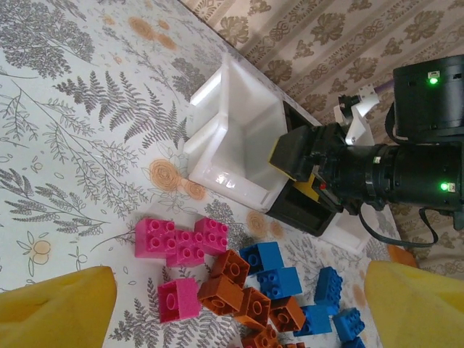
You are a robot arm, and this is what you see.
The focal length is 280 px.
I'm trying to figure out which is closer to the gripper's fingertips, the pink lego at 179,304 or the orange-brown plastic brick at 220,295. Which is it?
the pink lego

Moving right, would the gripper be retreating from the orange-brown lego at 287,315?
no

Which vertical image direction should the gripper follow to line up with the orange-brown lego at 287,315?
down

